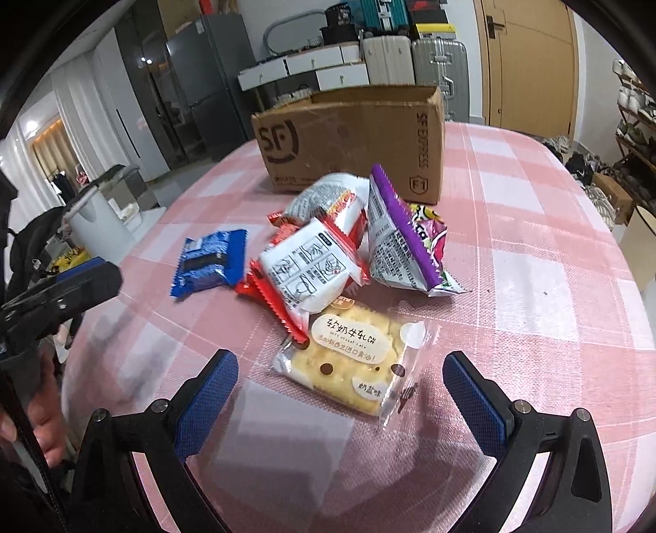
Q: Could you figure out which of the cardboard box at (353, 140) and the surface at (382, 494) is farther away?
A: the cardboard box at (353, 140)
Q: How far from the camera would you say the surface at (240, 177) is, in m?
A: approx. 0.388m
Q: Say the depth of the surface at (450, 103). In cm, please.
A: approx. 125.7cm
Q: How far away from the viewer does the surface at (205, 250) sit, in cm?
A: approx. 20.7cm
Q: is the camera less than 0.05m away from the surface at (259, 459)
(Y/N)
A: N
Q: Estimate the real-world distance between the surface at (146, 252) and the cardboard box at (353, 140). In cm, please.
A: approx. 33.7cm
